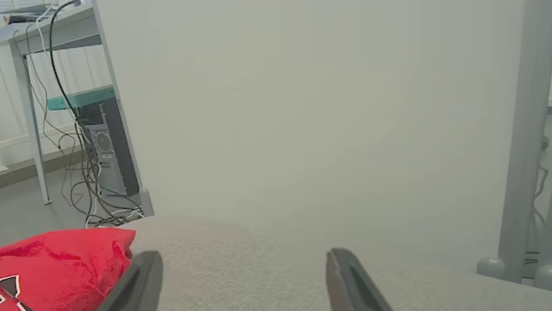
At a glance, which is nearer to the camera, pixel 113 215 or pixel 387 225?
pixel 387 225

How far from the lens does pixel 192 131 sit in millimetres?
975

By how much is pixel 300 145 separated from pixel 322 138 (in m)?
0.05

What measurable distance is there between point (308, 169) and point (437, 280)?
42.8 cm

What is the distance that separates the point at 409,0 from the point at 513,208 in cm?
32.6

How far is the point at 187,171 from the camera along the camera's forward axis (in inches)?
40.92

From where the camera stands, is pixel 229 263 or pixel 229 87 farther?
pixel 229 87

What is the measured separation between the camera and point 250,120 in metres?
0.85

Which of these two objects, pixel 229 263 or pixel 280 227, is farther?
pixel 280 227

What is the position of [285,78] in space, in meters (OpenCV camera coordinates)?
(0.017, -0.139, 0.767)

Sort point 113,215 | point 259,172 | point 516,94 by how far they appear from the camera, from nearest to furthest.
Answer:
point 516,94 < point 259,172 < point 113,215

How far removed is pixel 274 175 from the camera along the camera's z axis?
0.85m

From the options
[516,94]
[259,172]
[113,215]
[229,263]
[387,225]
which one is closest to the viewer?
[229,263]

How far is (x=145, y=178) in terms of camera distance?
1.17m

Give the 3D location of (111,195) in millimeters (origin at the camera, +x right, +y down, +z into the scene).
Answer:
(-793, 195, 1903)

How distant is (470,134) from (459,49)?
118 millimetres

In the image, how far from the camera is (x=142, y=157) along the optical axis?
114.8cm

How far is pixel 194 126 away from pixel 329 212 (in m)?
0.39

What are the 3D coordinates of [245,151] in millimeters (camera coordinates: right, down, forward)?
(-65, -8, 884)

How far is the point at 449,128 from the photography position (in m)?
0.62

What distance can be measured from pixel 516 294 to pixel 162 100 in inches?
33.39

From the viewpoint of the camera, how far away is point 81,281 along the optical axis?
35.6cm

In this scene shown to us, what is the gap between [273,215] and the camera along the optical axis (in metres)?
0.89
